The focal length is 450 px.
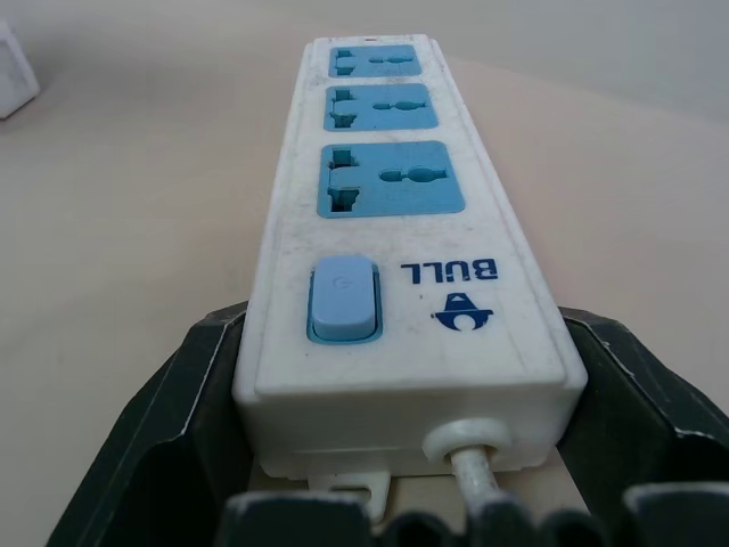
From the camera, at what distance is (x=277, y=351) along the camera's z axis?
7.0cm

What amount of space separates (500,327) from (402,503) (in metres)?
0.04

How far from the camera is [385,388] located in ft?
0.22

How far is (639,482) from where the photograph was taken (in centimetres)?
6.2

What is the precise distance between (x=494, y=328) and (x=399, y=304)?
0.053 ft

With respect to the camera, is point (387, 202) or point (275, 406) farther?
point (387, 202)

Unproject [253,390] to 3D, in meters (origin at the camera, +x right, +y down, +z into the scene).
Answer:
(-0.015, 0.017, 0.066)

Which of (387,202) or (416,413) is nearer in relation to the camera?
(416,413)

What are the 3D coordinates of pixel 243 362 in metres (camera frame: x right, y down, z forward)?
(-0.018, 0.014, 0.069)

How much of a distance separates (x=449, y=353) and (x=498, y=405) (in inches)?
0.43

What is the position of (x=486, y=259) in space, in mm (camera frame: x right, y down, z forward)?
(24, -3, 84)

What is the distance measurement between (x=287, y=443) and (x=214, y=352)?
20 mm

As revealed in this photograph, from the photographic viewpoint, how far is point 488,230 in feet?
0.29

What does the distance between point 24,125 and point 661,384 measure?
0.26m

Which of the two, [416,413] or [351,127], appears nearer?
[416,413]

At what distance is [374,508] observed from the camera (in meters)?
0.08

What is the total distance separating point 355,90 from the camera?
0.14 m

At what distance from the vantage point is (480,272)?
8.1 centimetres

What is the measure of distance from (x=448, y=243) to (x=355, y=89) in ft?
0.25

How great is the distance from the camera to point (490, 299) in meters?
0.08

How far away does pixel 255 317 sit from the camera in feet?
0.25
